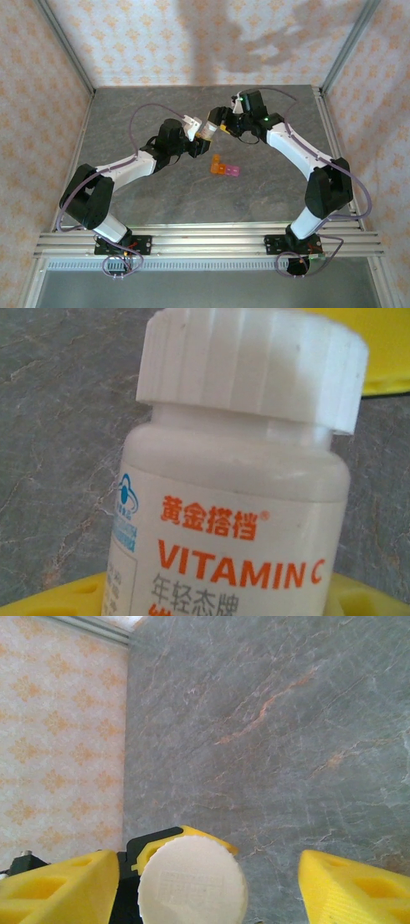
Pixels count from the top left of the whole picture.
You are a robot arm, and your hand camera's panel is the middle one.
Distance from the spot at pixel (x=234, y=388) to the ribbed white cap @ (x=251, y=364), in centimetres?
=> about 0.4 cm
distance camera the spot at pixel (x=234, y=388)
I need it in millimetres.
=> about 50 mm
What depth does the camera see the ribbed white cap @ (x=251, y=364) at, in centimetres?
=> about 4.9 cm
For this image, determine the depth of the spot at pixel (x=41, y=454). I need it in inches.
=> about 10.8 in
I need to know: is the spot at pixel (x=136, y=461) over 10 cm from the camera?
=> no
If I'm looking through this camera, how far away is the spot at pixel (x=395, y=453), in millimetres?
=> about 388 mm
